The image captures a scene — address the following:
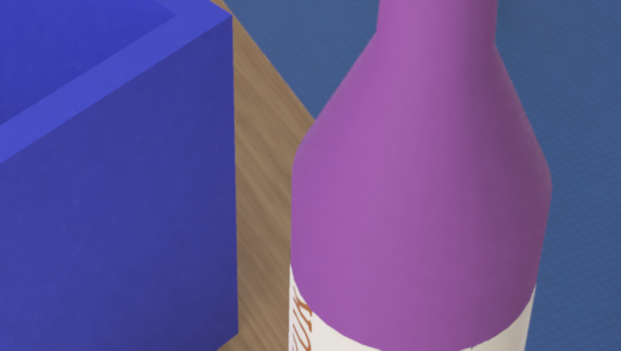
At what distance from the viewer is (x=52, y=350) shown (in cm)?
56.7

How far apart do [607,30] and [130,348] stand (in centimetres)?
143.3

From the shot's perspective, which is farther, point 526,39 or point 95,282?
point 526,39

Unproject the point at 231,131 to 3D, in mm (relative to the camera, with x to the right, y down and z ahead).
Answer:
(-29, -16, 582)

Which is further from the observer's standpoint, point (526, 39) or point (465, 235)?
point (526, 39)

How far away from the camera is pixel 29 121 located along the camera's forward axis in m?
0.51

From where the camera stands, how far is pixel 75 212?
53.5 cm

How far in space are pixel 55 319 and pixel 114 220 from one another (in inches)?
1.61

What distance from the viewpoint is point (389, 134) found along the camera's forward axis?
1.413 ft

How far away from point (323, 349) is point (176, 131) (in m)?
0.11

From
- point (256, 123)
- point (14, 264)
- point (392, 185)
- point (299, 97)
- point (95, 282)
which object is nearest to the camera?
point (392, 185)

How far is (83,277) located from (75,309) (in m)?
0.01

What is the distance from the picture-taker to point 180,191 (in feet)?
1.89

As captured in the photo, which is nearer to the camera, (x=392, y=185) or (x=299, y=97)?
(x=392, y=185)

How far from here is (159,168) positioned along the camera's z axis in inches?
22.02

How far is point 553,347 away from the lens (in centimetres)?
160.2

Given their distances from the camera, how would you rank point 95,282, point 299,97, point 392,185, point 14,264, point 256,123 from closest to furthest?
point 392,185, point 14,264, point 95,282, point 256,123, point 299,97

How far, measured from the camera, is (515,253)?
45.1 centimetres

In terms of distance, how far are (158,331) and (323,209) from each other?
184mm

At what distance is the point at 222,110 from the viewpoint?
57.0 centimetres

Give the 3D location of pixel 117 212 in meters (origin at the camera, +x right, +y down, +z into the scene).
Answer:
(-0.067, 0.013, 0.554)

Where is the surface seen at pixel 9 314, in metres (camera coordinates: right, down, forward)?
(-0.101, 0.046, 0.536)

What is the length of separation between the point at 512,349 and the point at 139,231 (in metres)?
0.15
